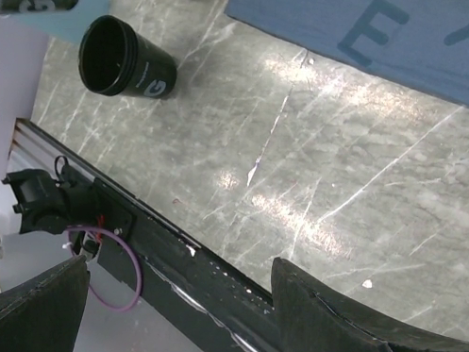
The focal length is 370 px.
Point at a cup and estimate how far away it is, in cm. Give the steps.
Position in the image: (109, 69)
Endpoints: (81, 43), (172, 88)
Span in pixels = √((172 - 81)² + (88 - 43)²) = 102 px
True span ≈ 12.7 cm
Distance = focal length · true span / span in pixels = 370 · 12.7 / 102 = 46.1 cm
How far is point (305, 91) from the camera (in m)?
0.408
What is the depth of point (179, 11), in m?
0.505
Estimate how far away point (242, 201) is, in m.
0.464
